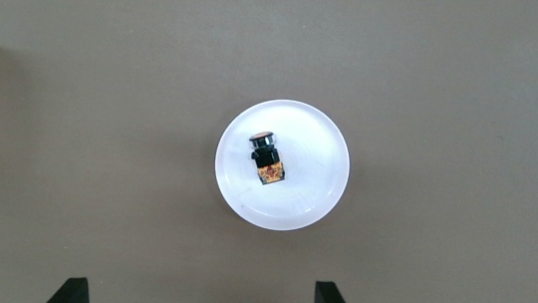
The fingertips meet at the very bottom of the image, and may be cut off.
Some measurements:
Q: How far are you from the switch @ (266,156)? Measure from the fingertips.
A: 36.5 cm.
